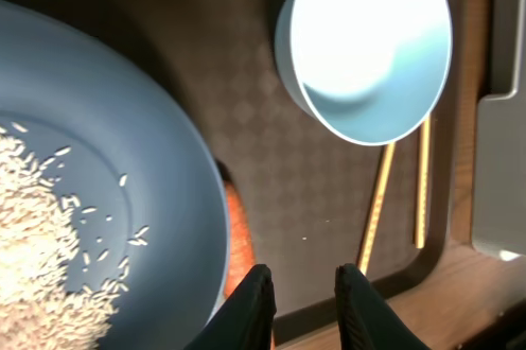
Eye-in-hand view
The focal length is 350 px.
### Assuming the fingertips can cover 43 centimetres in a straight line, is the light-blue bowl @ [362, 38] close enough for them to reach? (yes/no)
yes

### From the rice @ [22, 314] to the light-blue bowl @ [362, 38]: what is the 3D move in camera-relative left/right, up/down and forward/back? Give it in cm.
right: 17.9 centimetres, then up: 16.0 centimetres, then forward: 7.3 centimetres

